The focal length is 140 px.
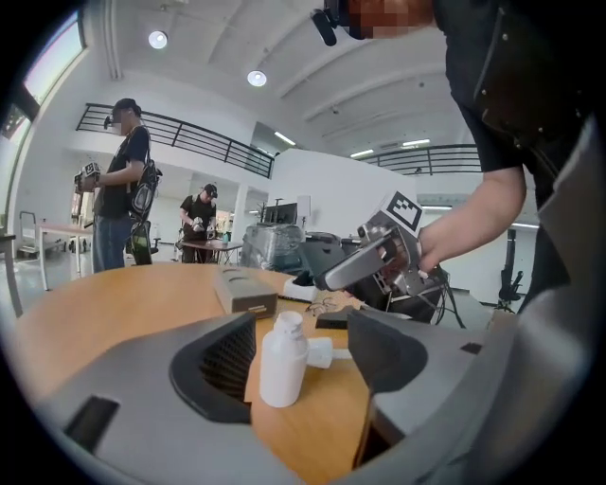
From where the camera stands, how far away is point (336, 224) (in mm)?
3476

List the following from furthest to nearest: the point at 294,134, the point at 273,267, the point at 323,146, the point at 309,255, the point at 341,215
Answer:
the point at 323,146 > the point at 294,134 > the point at 341,215 > the point at 273,267 > the point at 309,255

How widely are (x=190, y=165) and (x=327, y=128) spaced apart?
23.816 ft

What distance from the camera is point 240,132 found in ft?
15.633

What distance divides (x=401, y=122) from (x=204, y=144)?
29.834ft

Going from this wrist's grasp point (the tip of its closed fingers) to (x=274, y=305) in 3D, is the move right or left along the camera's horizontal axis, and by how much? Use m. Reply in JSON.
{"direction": "left", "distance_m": 0.104}

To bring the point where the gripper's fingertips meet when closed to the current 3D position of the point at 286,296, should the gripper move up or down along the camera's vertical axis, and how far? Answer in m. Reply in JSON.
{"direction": "down", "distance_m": 0.210}

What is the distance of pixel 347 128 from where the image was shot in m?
6.500

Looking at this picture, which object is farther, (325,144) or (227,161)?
(325,144)

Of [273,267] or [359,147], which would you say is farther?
[359,147]

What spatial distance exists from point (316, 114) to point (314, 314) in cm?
856.3

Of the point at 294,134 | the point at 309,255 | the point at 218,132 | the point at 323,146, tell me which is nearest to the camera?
the point at 309,255

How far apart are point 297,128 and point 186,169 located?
19.113 ft

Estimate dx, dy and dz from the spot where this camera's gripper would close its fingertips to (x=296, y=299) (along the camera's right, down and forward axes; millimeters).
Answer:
(-37, 220, 502)

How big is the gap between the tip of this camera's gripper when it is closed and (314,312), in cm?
48.6

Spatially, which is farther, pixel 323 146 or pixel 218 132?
pixel 323 146

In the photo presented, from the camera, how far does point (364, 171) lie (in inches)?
119.15

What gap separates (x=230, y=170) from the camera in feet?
15.132

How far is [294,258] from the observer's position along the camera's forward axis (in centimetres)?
184.3

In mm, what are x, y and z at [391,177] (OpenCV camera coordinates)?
(1871, -1312, 2605)

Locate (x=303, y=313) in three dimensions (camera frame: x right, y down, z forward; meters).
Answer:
(0.001, 0.284, 0.512)

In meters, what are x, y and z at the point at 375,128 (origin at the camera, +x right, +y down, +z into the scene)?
(3.976, -6.129, 6.183)

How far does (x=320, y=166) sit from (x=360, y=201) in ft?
5.767

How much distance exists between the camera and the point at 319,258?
1.278m

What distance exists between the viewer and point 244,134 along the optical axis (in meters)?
4.940

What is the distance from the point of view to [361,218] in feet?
9.991

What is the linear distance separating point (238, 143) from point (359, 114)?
600.9cm
